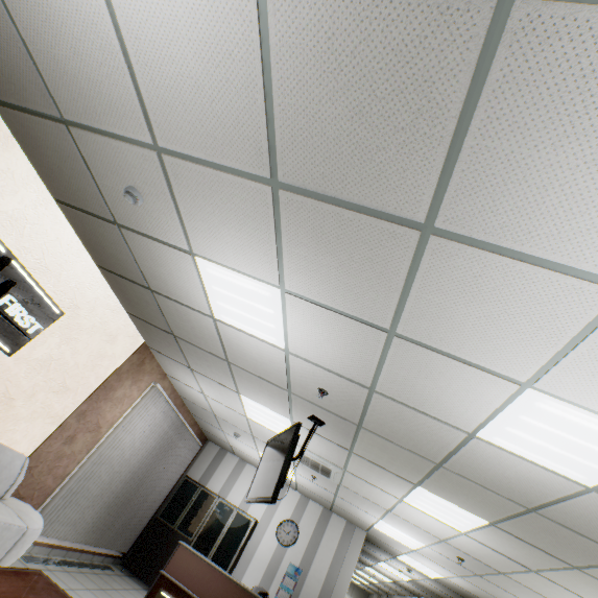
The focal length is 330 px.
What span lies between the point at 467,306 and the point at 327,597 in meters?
8.70

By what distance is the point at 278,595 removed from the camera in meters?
7.51

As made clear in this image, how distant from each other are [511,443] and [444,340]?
1.33 m

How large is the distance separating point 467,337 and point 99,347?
5.17 metres

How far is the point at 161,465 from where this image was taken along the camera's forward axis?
7.77 metres

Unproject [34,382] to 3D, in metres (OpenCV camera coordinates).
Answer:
(-3.46, 1.10, 4.49)

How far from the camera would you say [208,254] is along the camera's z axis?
124 inches

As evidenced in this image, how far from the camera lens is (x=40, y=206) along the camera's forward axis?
12.6 ft

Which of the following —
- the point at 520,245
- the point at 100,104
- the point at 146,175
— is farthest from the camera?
the point at 146,175

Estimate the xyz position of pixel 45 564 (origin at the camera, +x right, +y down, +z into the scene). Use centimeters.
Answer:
(-400, 420, 532)

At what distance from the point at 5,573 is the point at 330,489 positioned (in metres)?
5.55

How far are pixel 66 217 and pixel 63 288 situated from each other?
92cm

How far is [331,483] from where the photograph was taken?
6662mm

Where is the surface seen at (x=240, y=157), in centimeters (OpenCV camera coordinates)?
(-37, -91, 219)

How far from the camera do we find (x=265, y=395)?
4960 millimetres

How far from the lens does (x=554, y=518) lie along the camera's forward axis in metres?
3.35

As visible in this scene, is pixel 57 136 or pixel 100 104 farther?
pixel 57 136

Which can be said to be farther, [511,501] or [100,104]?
[511,501]

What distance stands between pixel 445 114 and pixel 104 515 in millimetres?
8412

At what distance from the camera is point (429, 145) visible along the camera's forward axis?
1.58 metres

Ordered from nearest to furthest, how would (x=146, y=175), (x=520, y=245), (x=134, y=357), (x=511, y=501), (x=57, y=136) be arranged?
(x=520, y=245)
(x=146, y=175)
(x=57, y=136)
(x=511, y=501)
(x=134, y=357)

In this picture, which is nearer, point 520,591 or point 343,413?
point 343,413

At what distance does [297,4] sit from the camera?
1479 millimetres
